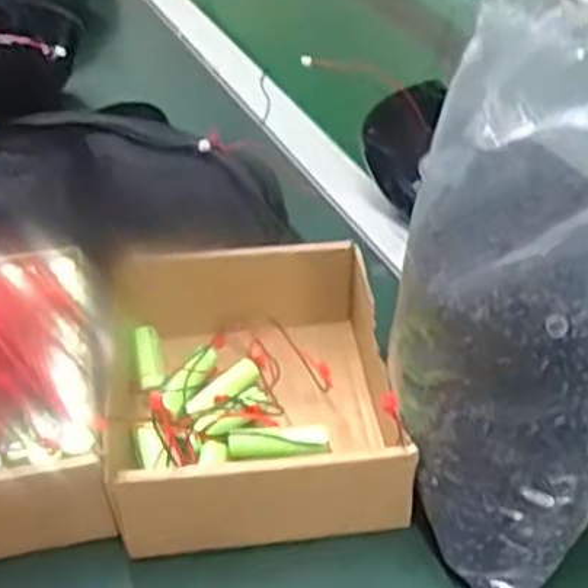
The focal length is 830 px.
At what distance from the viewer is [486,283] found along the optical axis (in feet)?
1.002

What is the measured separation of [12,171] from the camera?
1.769ft

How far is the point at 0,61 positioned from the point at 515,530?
1.797 ft

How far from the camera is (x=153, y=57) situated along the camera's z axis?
2.696ft

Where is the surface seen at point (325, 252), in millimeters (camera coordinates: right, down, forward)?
(18, -22, 466)

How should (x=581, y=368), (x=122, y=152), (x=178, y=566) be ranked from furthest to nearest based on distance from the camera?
(x=122, y=152), (x=178, y=566), (x=581, y=368)

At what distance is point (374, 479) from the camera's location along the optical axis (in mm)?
344

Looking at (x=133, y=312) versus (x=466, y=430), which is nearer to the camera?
(x=466, y=430)

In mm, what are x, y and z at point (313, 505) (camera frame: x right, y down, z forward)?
(9, 92, 355)

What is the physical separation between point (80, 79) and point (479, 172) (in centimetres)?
56.6

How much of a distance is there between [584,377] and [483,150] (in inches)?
4.03

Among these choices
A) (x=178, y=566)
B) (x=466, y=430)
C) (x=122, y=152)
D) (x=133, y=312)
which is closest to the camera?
(x=466, y=430)

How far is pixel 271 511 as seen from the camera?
355 millimetres

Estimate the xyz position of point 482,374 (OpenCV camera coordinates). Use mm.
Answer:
(73, 31, 315)

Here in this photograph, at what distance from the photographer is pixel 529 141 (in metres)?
0.325

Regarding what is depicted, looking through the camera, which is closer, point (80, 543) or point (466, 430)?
point (466, 430)

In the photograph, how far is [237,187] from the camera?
0.543m

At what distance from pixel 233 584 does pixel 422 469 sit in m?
0.098

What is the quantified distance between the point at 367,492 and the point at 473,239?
11.7 cm

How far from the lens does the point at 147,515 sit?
1.133ft

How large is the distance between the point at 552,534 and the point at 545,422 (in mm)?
58

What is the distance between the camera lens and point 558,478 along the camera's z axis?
0.311 metres

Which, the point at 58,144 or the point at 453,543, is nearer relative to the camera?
the point at 453,543
